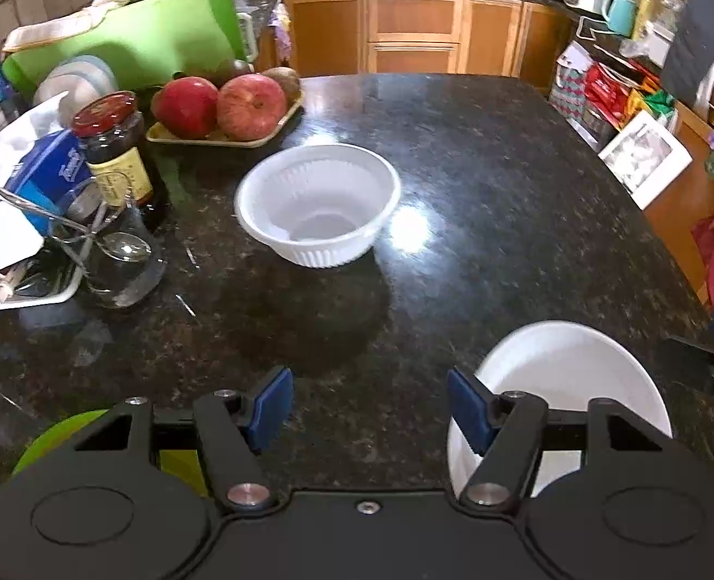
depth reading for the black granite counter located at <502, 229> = 14.2 in
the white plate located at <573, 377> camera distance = 8.5 in
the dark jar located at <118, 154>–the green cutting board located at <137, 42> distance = 12.5 in
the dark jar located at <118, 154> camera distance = 11.8 in
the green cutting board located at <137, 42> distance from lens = 18.0 in
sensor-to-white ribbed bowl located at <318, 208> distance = 14.6 in
